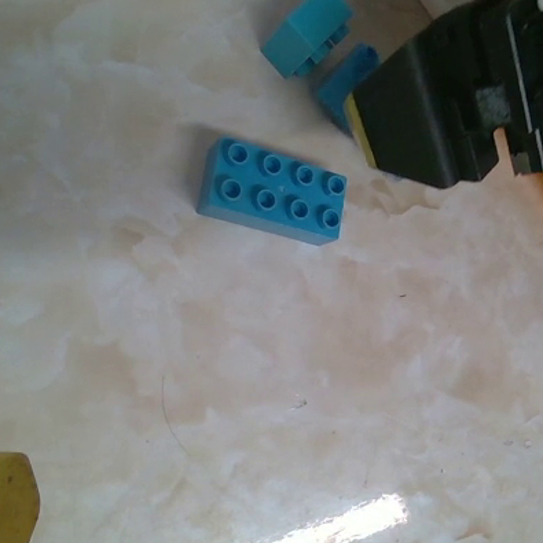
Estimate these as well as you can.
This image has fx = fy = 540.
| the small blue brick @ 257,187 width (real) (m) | 0.035 |
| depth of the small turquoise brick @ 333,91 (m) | 0.258 |
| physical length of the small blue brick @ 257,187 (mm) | 66 |
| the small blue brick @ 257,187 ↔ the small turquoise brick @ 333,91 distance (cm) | 6.4 |
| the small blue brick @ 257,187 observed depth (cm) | 23.7 |
